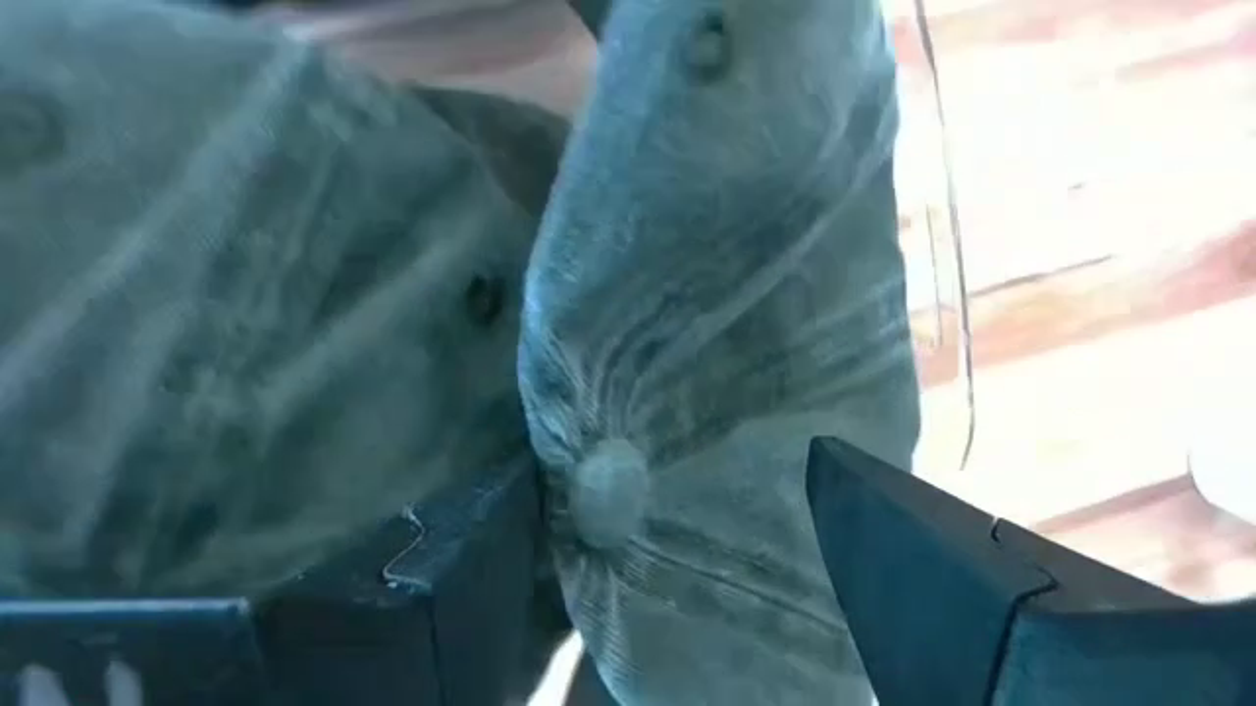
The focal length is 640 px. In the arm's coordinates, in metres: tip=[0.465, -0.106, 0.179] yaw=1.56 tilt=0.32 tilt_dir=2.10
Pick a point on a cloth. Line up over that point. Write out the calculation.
Cloth: at (717, 344)
Where the gripper would land: (691, 468)
Gap right in the picture ≈ 0.005 m
Gap up in the picture ≈ 0.022 m
Picture right, in the arm's axes = (cos(yaw), sin(yaw)) = (cos(1.56), sin(1.56)) = (0.011, 1.000)
Picture up, in the arm's axes = (-sin(yaw), cos(yaw)) = (-1.000, 0.011)
Move = gap right × picture right + gap up × picture up = 0.005 × (0.011, 1.000) + 0.022 × (-1.000, 0.011) = (-0.022, 0.005) m
Target = tip + move = (0.465, -0.106) + (-0.022, 0.005) = (0.443, -0.101) m
Length of the move = √((-0.022)² + 0.005²) = 0.023 m
Lined up before moving (within 0.02 m)? 0.023 ≥ 0.02, so no
